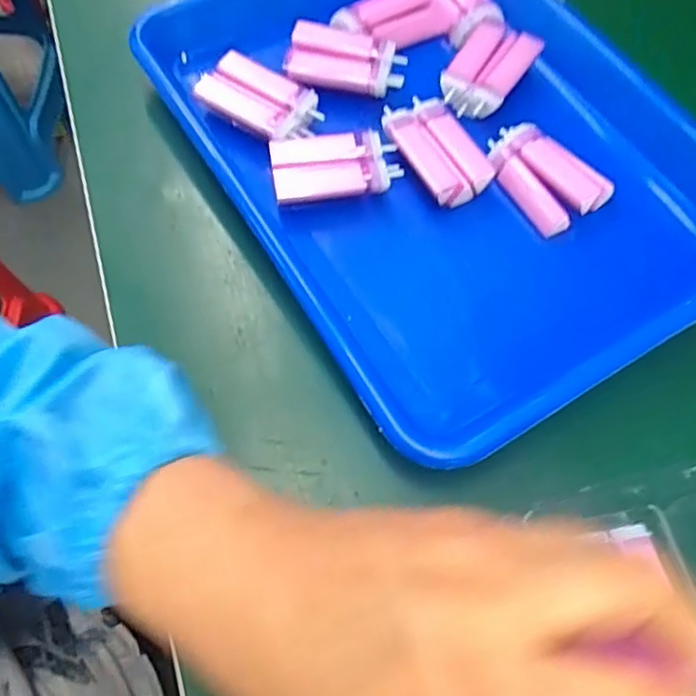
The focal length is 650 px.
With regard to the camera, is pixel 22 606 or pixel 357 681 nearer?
pixel 357 681

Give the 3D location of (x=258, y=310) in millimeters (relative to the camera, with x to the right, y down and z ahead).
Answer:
(-48, -20, 346)

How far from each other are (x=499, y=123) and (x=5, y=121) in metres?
1.130

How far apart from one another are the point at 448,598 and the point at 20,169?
54.00 inches

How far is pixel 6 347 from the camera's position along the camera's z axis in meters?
0.243

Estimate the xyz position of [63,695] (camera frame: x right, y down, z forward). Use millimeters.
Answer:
(-148, 181, 332)

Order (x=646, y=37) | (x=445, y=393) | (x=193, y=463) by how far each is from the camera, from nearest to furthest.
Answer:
(x=193, y=463), (x=445, y=393), (x=646, y=37)

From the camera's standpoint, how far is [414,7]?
428mm

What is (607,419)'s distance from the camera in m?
0.362

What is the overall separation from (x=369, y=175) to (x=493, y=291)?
0.310ft

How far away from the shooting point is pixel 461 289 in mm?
360

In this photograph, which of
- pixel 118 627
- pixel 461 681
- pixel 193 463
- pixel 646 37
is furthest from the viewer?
pixel 646 37

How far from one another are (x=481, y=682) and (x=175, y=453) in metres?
0.127

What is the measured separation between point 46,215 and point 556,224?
1266 millimetres

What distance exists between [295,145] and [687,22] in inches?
80.48

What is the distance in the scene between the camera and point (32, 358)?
0.241 metres

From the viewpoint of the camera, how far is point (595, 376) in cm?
30.1

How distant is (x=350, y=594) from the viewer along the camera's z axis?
0.581ft

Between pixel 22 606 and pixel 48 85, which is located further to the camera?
pixel 48 85

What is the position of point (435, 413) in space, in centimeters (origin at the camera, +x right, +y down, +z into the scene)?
(4.3, 3.2, 31.7)

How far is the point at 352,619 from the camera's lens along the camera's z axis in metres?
0.171

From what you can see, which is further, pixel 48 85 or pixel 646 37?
pixel 646 37

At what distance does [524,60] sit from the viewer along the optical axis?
0.407 m
